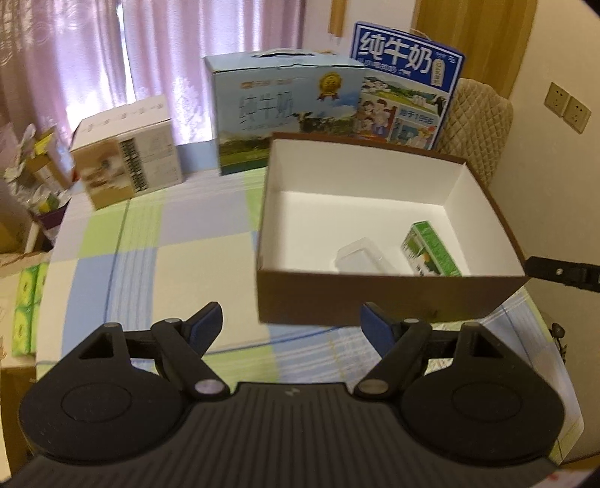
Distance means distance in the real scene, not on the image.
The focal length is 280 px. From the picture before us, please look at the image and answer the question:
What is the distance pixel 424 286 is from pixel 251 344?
0.21 metres

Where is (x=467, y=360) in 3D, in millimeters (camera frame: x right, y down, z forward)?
(50, 35, 63)

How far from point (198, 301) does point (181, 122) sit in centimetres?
127.9

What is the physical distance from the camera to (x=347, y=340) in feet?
1.07

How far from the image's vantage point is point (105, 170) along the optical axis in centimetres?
37.9

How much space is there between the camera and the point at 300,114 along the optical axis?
46.6 centimetres

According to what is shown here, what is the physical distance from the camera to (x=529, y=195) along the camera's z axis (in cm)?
70.2

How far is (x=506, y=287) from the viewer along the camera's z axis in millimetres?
271

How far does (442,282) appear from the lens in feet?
0.83

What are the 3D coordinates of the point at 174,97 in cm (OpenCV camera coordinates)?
(-59.1, -71.3, 118.5)

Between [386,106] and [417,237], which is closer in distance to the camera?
[417,237]

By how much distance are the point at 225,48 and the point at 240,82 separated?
100.6 cm

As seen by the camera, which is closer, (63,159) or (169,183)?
(169,183)

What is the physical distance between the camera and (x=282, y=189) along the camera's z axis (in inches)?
18.98

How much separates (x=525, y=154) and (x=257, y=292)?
0.99m

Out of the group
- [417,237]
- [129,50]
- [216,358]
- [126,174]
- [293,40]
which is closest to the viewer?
[216,358]

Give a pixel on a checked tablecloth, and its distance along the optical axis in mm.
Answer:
[158,244], 393 mm

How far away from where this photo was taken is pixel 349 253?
411 mm
